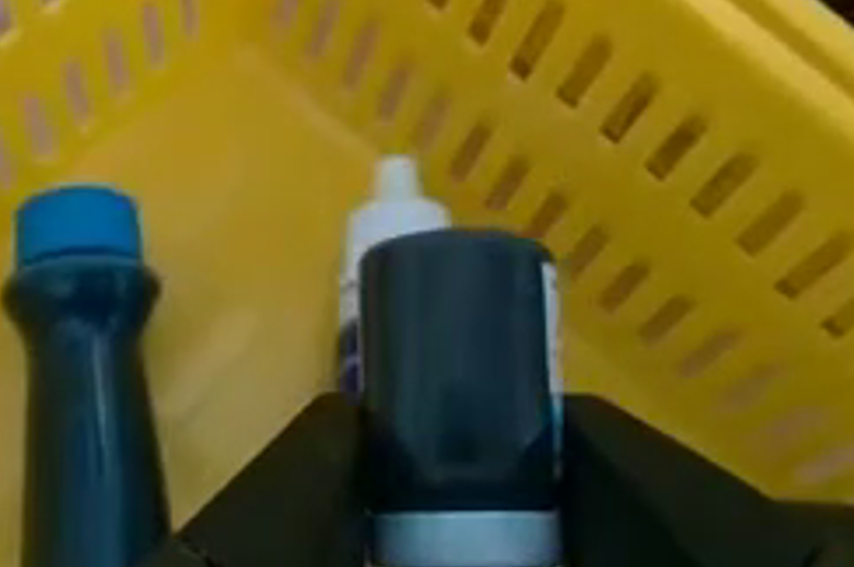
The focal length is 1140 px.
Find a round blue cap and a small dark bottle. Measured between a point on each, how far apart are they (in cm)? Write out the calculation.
Round blue cap: at (78, 218), depth ≈ 13.7 cm
Small dark bottle: at (78, 292), depth ≈ 13.4 cm
Offset across the image ≈ 0.9 cm
Depth offset = 13.7 − 13.4 = 0.3 cm
Straight-line distance = √(offset across the image² + depth offset²) = √(0.9² + 0.3²) = 0.9 cm
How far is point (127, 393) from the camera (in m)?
0.132
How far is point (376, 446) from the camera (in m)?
0.097
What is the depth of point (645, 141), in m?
0.137
